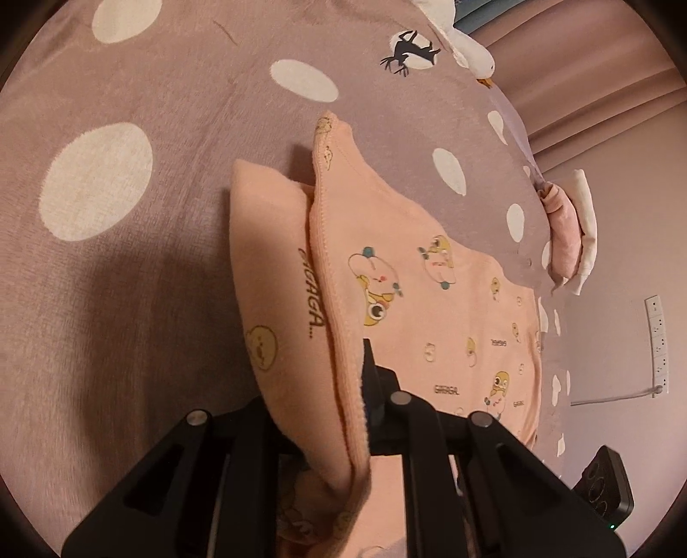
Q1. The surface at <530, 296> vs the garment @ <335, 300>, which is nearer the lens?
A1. The closer one is the garment @ <335, 300>.

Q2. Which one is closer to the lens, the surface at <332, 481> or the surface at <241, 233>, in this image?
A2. It looks like the surface at <332, 481> is nearer.

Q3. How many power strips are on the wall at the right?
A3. There is one power strip on the wall.

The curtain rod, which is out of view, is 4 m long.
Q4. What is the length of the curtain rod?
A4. 4 m

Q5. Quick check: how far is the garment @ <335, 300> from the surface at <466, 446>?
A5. Roughly 66 mm in a straight line.

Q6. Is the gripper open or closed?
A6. The gripper is closed, with its jaws pinching the peach cloth.

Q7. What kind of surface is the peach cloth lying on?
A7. A bed with a polka-dot cover

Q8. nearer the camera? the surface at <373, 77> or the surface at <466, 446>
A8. I'd say the surface at <466, 446>.

